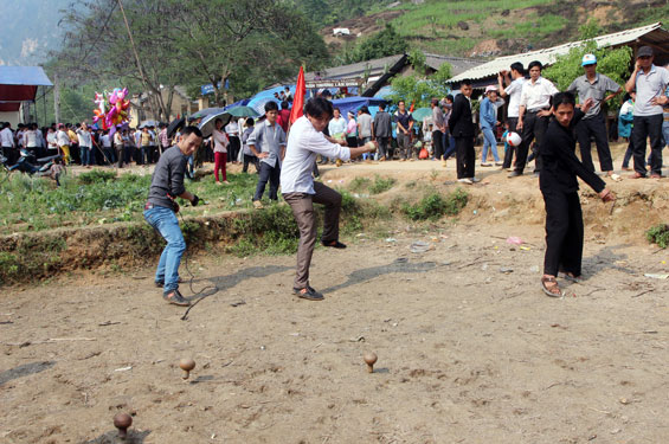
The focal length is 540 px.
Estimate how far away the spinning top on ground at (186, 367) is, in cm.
352.0
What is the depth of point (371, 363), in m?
3.658
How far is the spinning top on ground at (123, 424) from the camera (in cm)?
286.7
